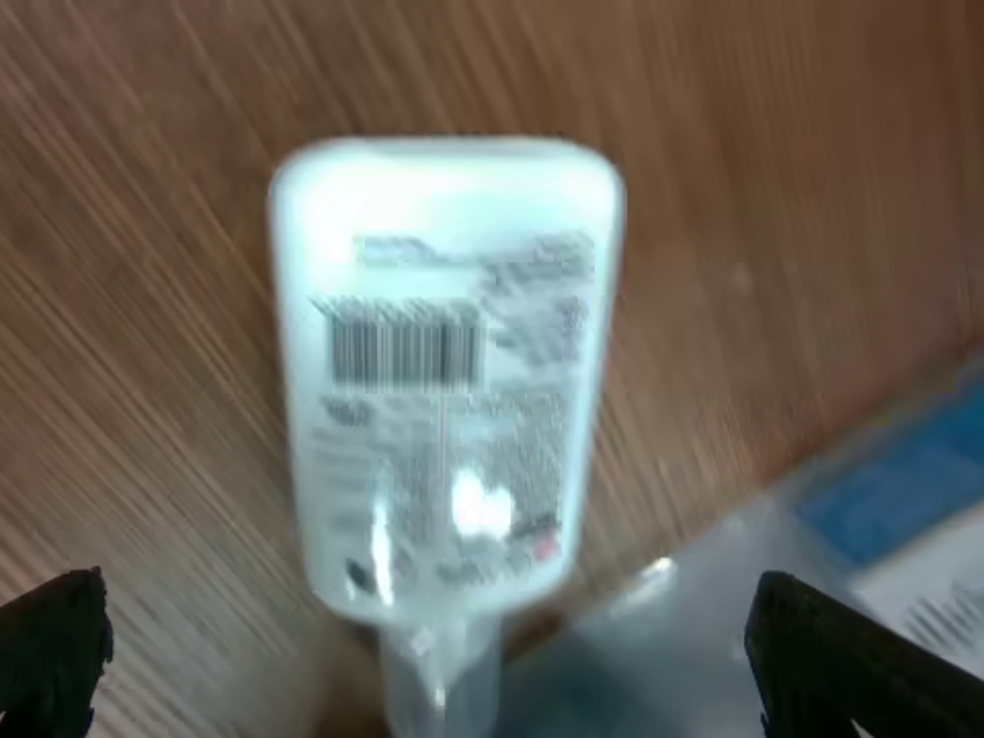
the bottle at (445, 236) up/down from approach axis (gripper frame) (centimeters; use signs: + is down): -4.4
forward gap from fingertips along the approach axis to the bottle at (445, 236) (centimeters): 3.5
